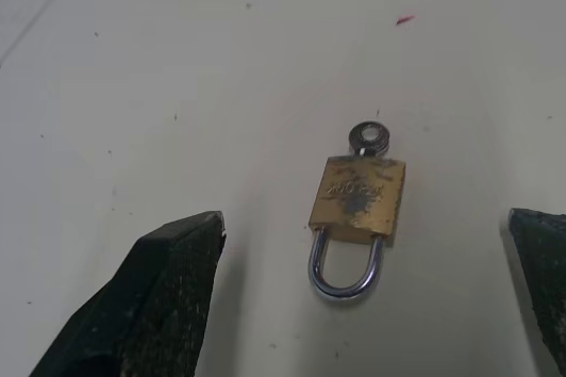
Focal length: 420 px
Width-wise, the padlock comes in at 22 mm.
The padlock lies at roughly 110 mm from the camera.
